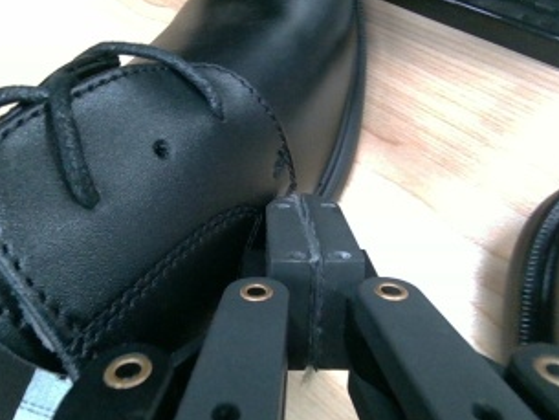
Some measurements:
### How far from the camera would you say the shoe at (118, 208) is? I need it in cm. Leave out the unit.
9

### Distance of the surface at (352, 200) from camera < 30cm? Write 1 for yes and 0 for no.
1

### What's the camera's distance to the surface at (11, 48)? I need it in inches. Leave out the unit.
9

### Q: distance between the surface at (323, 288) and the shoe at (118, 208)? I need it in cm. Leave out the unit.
5

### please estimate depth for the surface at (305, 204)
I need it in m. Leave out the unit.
0.10

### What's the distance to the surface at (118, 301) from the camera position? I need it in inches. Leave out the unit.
3

